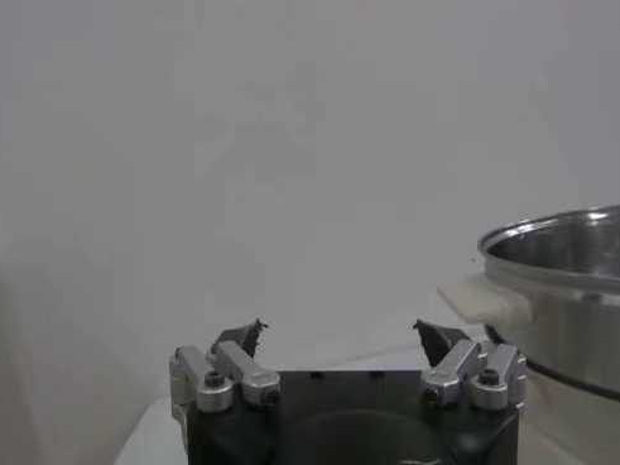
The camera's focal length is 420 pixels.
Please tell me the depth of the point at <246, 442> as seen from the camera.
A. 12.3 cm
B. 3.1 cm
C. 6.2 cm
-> A. 12.3 cm
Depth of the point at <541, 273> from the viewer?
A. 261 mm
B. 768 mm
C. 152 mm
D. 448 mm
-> A. 261 mm
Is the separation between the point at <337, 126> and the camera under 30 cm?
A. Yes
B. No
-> B. No
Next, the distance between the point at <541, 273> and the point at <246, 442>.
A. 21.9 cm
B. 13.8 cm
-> A. 21.9 cm
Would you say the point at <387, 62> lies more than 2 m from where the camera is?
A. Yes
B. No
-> B. No
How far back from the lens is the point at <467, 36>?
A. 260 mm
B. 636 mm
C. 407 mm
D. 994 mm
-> B. 636 mm
